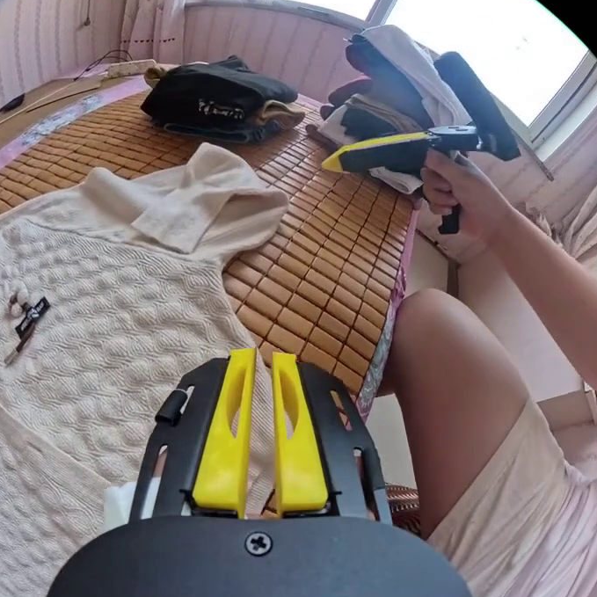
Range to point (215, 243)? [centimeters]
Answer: 26.7 cm.
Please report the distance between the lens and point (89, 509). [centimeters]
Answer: 9.8 cm.
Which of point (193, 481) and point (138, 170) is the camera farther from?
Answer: Point (138, 170).
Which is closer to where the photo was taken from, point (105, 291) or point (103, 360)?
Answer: Point (103, 360).
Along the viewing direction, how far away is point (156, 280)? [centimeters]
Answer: 22.1 cm.
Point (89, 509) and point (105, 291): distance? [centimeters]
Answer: 20.3 cm.
